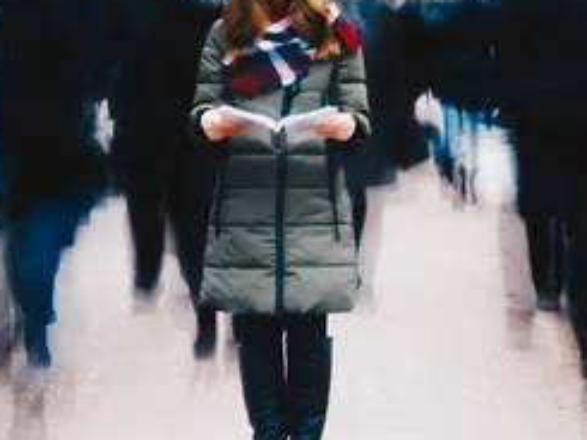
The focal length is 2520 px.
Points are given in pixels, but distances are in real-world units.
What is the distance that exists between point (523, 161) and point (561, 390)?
1.31 m

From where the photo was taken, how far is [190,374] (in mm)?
10643

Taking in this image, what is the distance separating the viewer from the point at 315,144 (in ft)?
25.1

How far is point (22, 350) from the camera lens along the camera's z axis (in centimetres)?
1152

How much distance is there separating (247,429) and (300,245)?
173cm

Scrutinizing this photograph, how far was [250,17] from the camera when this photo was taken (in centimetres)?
768

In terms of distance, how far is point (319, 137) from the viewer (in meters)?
7.62

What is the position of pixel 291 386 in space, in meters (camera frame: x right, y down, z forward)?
(-0.01, 0.52, 7.84)

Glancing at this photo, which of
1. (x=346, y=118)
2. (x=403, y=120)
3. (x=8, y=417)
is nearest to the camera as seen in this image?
(x=346, y=118)

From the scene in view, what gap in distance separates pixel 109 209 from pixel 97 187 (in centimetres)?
935

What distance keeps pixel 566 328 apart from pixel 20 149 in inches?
122

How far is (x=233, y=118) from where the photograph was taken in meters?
7.56

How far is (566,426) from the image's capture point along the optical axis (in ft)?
30.0

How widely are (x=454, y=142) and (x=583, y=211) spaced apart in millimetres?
11700

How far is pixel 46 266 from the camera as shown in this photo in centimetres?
985

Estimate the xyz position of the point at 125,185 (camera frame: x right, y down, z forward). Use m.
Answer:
(-0.81, -0.17, 12.15)

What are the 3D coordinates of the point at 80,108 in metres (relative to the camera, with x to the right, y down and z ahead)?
(-0.85, -0.44, 10.01)

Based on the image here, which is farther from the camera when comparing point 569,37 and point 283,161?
point 569,37

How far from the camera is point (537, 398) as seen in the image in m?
9.82

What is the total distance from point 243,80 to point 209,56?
173mm

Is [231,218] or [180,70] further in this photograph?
[180,70]

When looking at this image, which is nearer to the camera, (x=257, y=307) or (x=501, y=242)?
(x=257, y=307)

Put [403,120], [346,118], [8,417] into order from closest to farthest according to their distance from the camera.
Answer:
[346,118] → [8,417] → [403,120]
